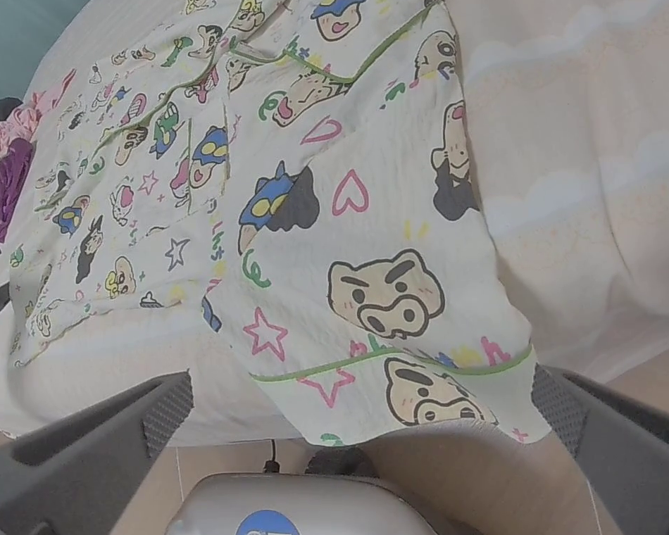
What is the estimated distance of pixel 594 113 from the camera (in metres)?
0.126

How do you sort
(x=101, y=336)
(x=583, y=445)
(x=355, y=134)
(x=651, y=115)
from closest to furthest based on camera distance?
(x=583, y=445)
(x=651, y=115)
(x=355, y=134)
(x=101, y=336)

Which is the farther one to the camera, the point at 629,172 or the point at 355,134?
the point at 355,134

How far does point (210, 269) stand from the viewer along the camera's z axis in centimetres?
21.9

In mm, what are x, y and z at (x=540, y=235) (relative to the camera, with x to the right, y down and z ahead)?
(85, -11, 138)

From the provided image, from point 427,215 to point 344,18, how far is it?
13.1 centimetres

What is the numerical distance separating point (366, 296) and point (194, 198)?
0.151 metres

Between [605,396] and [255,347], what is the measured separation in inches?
6.51

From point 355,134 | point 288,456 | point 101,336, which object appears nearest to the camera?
point 355,134

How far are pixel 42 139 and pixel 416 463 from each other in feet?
3.092

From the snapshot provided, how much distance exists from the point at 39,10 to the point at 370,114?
6.864 feet

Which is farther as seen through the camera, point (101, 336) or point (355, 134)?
point (101, 336)

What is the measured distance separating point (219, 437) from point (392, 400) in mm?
168

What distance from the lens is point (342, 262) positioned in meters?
0.175

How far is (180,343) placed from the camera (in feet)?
0.789

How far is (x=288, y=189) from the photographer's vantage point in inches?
7.74

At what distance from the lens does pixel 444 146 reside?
154mm

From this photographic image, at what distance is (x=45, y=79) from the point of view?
95.6 cm

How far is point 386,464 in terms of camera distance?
22.26 inches

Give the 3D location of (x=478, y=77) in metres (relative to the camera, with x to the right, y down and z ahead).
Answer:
(0.072, -0.092, 0.155)

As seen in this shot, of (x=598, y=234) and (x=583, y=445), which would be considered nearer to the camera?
(x=583, y=445)

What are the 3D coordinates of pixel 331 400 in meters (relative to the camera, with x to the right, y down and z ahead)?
(-0.002, 0.066, 0.178)

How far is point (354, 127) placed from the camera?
181 millimetres
